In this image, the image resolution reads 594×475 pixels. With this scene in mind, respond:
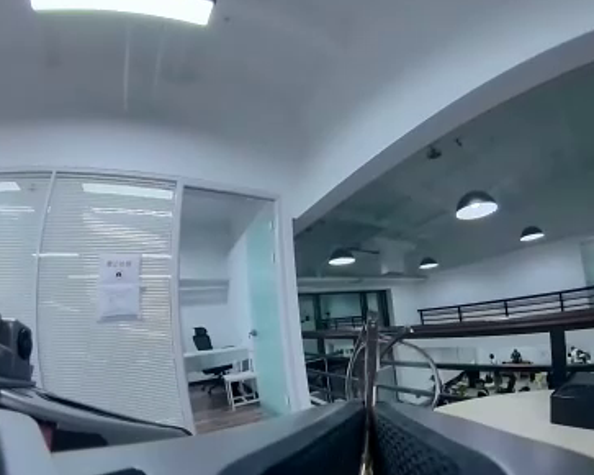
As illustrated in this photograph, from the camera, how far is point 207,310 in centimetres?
461.7

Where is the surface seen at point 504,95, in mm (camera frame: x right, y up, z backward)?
(960, 783, -908)

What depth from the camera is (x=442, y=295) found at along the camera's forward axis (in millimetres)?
5822

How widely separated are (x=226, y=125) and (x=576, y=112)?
4.29m

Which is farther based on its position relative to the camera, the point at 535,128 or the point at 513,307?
the point at 513,307

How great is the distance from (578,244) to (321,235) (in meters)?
5.67

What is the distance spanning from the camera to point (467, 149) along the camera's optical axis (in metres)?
3.07

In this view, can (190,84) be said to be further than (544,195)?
No

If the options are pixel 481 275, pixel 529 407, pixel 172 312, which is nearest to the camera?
pixel 529 407

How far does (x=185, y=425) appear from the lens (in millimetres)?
1594

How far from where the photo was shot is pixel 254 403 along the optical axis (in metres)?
2.90

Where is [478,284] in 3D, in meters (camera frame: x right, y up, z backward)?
(4.462, -1.046, -4.968)

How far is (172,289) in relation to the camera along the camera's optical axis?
1.90m

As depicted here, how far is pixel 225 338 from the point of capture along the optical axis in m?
4.53

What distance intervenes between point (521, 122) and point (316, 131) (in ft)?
8.97

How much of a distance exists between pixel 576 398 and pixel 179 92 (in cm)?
331.0

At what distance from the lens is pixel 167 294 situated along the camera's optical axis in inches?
73.87
